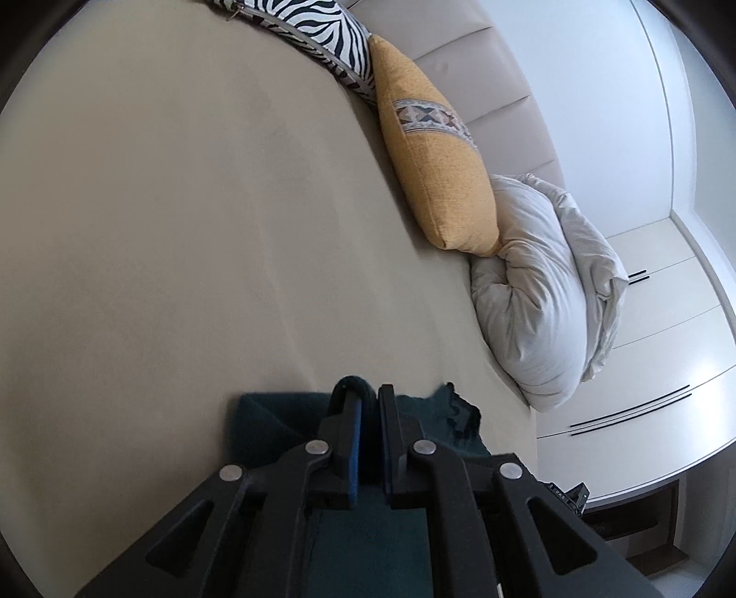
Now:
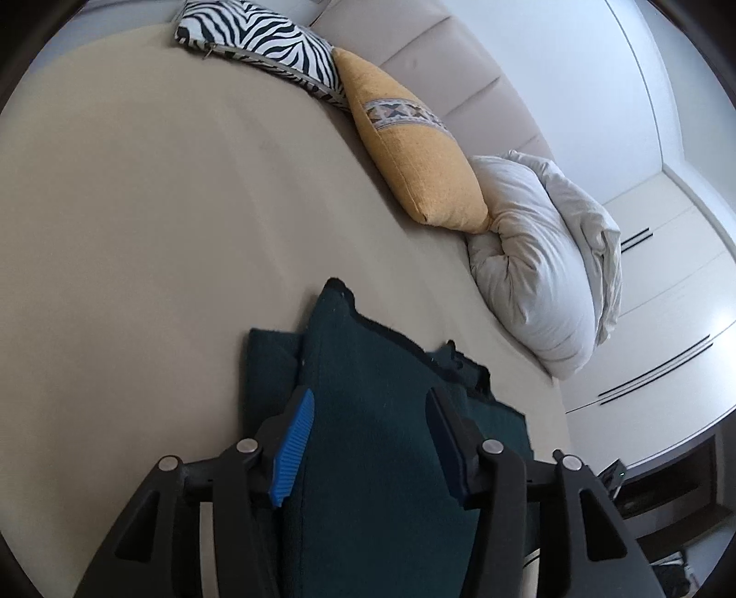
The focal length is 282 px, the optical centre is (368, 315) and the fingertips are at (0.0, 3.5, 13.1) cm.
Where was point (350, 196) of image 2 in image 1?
[367, 206]
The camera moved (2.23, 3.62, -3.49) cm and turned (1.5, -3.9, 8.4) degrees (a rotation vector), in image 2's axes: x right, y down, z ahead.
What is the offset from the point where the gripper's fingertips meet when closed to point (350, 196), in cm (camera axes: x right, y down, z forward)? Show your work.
Match in image 1: (367, 206)
Lens distortion: small
Without the rotation = (367, 206) rotated by (-1.5, 3.9, -8.4) degrees = (371, 214)
Shift in x = 371 − 350 = 21 px
Pixels from centre = 371 − 368 = 3 px
Depth = (focal length × move right − pixels from centre × move ahead) ÷ shift = (282 × 2.23 − 3 × (-3.49)) ÷ 21 = (628.86 − (-10.47)) ÷ 21 = 639.33 ÷ 21 = 30.4 cm
Right of the camera ≈ -2.0 cm
Down from the camera ≈ -13.8 cm
Offset = (right, down, depth) − fingertips = (-2.0, -13.8, 30.4) − (0.0, 3.5, 13.1) = (-2.0, -17.3, 17.3) cm
Is that point where the fingertips would close? no
